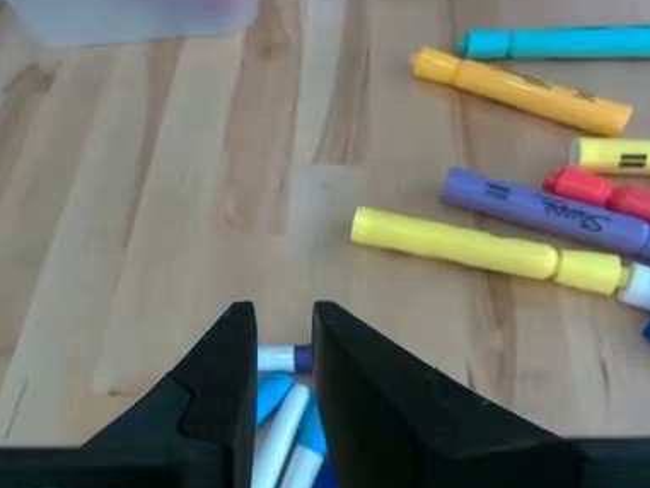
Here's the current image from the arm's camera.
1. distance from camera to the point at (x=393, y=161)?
32.2cm.
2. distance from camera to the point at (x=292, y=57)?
37.4cm.
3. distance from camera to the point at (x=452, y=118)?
33.8cm.
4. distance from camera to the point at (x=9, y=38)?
40.1cm.
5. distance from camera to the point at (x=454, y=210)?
30.3cm.
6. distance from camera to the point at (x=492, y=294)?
27.8cm.
